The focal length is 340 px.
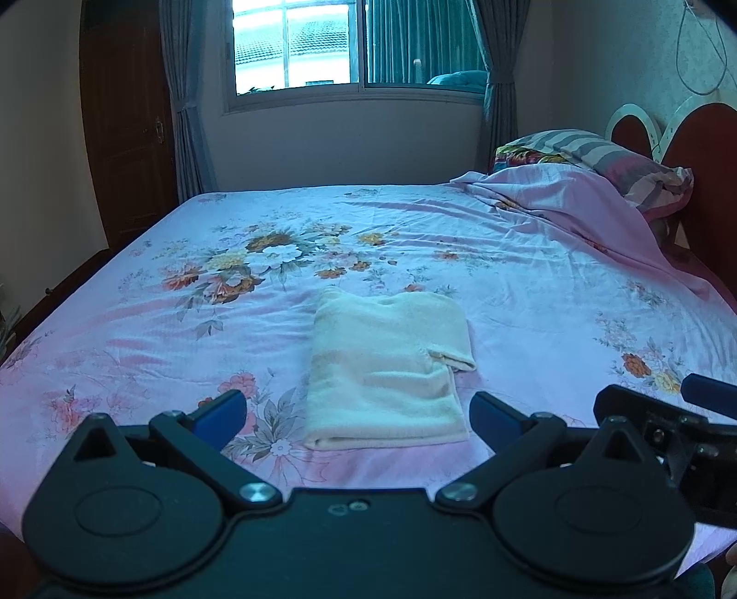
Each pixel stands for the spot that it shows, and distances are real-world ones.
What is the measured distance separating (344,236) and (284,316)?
14.43 inches

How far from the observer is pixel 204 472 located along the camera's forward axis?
0.064 meters

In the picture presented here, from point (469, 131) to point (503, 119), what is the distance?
240mm

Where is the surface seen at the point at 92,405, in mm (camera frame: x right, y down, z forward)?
(-418, 146, 402)

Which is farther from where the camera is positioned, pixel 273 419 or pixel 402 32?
pixel 402 32

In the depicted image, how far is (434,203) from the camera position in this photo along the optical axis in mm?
1095

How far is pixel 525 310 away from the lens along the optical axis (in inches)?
22.75

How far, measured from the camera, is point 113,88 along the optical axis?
5.139 feet

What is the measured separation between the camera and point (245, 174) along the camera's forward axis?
200.3 centimetres

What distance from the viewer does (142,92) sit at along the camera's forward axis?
161.8 cm

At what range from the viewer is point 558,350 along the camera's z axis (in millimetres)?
485

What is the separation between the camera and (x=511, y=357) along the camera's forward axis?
18.68 inches

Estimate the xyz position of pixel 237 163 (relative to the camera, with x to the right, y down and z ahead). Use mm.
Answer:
(-783, -957, 1963)

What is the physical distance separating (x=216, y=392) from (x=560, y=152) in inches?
48.75

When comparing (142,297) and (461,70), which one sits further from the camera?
(461,70)

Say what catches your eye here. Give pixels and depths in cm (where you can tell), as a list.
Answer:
- brown door (124,129): 175.5 cm
- bunched pink cover (575,197): 80.7 cm
- red headboard (700,138)
- window (359,46)
- striped pillow (612,161): 79.5 cm
- pink floral bedsheet (137,322): 58.6 cm

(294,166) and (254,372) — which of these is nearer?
(254,372)

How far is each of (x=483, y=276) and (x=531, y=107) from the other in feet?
5.843
